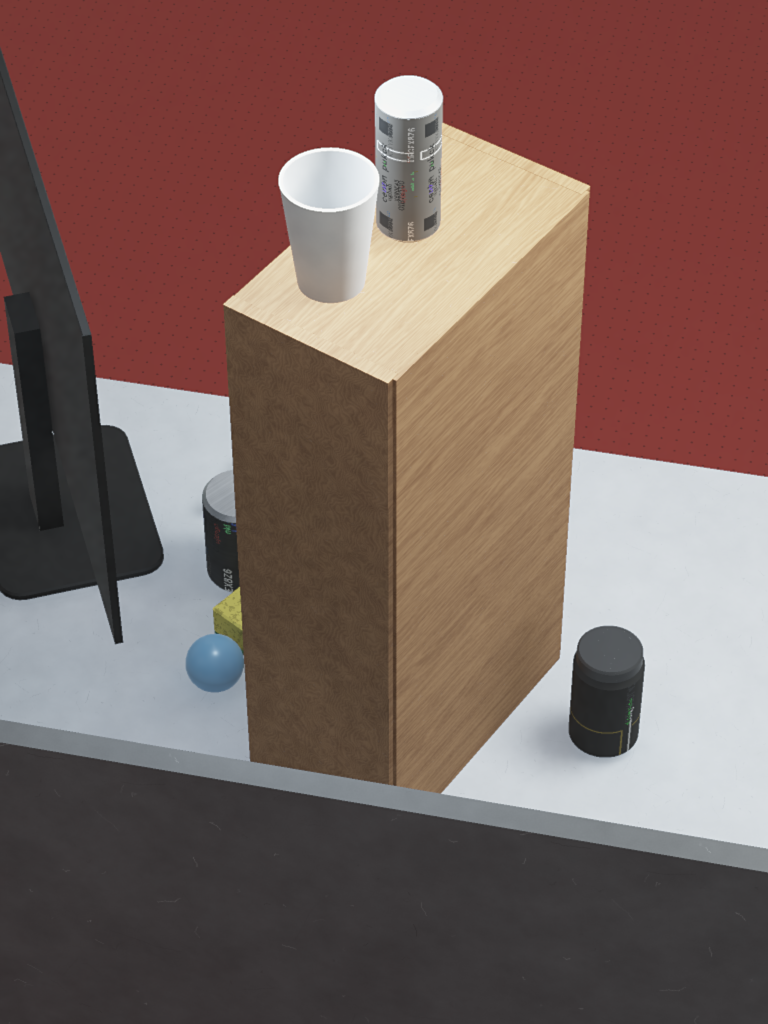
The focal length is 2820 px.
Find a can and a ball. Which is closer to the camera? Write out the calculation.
Can: at (408, 158), depth ≈ 223.1 cm
Ball: at (214, 663), depth ≈ 269.2 cm
Compare the depths: 223.1 < 269.2
Answer: can
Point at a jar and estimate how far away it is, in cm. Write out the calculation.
Pixel: (606, 691)
Edges: (571, 688), (642, 694)
Size in pixels = sqrt((642 - 571)^2 + (694 - 688)^2) = 71 px
Physical size ≈ 6.6 cm
Distance = focal length * physical size / size in pixels = 2820 * 6.6 / 71 = 262.1 cm
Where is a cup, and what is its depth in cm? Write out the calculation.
Pixel: (329, 221)
Edges: (329, 148), (329, 302)
Size in pixels = 302 - 148 = 154 px
Physical size ≈ 12.2 cm
Distance = focal length * physical size / size in pixels = 2820 * 12.2 / 154 = 223.4 cm
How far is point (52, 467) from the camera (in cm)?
281.3
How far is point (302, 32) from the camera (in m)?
4.94
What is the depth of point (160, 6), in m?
5.00
